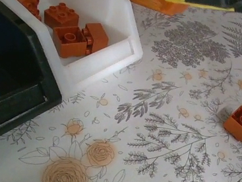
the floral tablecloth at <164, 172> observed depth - 25.4 centimetres
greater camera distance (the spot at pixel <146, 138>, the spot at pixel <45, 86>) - the spot at pixel <146, 138>
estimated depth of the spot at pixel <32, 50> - 22.9 centimetres
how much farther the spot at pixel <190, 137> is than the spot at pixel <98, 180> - 5.4 centimetres
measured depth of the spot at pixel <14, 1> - 24.9 centimetres
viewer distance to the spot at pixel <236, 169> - 27.3 centimetres
